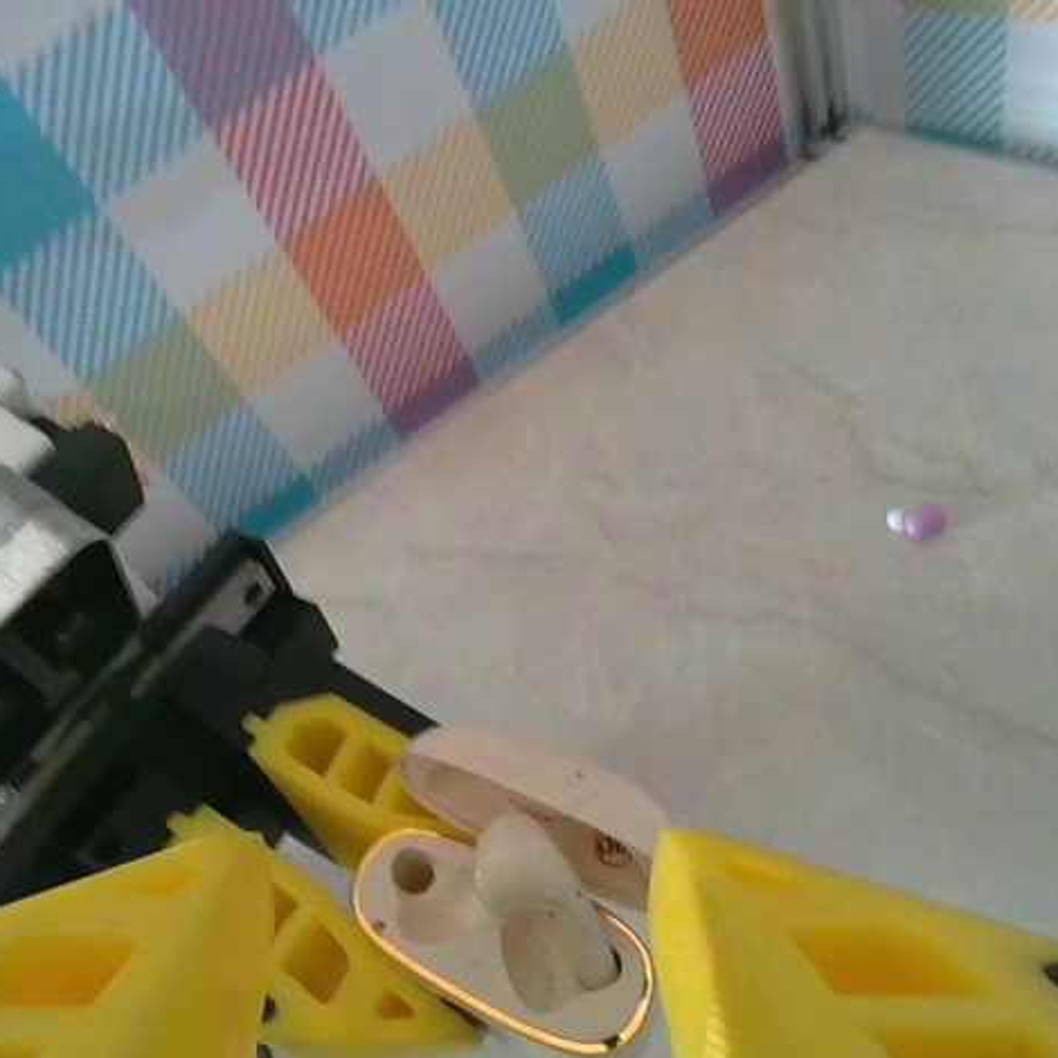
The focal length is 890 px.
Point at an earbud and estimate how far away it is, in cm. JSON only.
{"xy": [523, 872], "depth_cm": 12.7}
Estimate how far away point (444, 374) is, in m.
0.76
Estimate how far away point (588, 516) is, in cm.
56.8
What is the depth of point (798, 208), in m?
0.68
